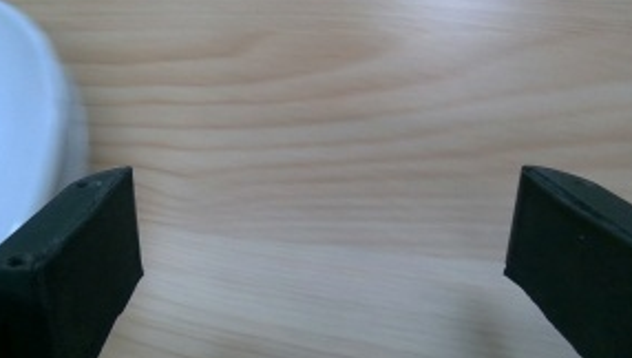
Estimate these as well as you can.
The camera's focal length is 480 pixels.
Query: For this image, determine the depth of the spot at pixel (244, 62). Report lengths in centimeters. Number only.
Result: 17.6
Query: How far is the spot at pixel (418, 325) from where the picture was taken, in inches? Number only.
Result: 4.8
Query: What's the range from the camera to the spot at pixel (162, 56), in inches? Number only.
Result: 7.2
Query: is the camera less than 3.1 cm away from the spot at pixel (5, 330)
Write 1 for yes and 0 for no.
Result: 0
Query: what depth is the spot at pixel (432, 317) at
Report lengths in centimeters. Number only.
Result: 12.2
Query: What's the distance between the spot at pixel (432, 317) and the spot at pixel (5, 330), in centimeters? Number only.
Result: 9.3
